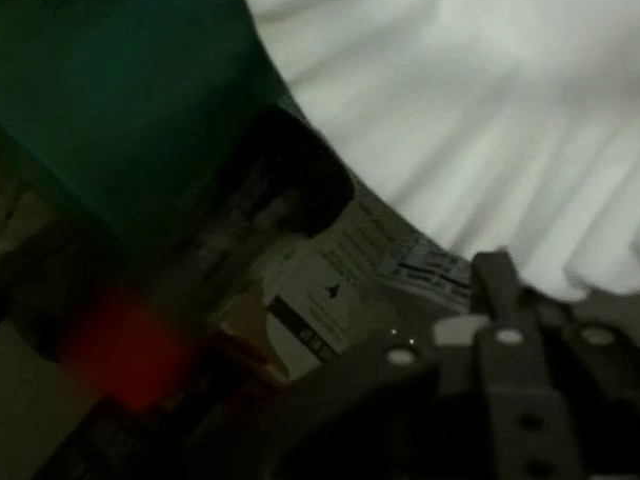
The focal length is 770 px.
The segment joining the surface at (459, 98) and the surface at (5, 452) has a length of 12.8 in.
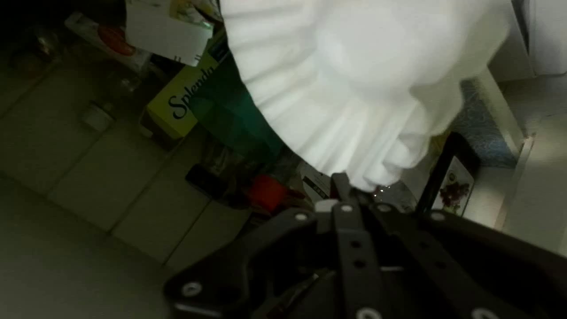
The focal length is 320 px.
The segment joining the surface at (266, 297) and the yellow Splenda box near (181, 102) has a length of 10.9 in.
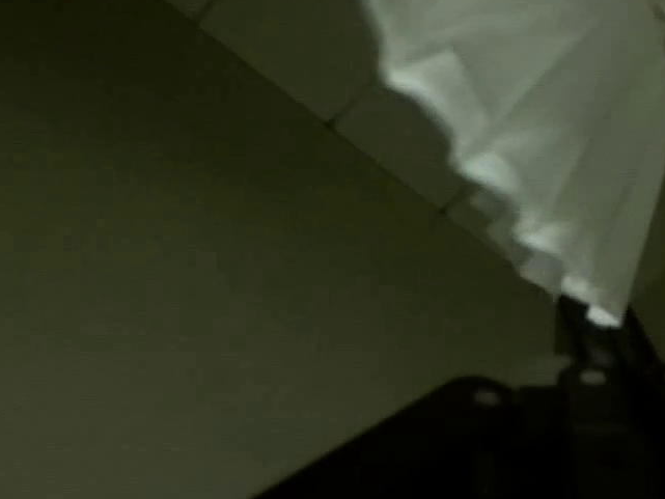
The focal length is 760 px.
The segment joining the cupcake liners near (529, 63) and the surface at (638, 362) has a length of 2.4 in.
